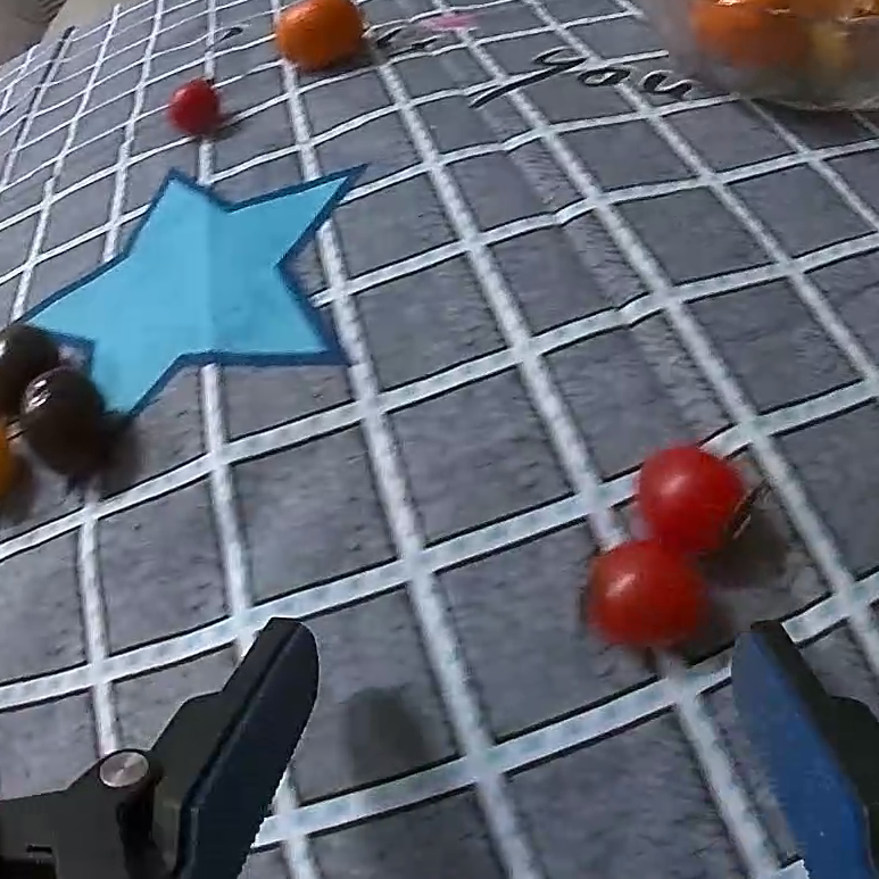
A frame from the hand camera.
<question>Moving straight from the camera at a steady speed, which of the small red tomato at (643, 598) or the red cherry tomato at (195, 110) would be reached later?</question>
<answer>the red cherry tomato</answer>
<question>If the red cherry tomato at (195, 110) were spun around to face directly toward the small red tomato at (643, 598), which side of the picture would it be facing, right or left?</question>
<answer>right</answer>
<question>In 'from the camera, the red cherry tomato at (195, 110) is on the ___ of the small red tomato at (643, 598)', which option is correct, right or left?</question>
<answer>left</answer>
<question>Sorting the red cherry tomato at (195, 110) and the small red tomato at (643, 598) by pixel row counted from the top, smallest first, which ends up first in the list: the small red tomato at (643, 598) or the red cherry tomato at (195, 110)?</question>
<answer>the red cherry tomato</answer>
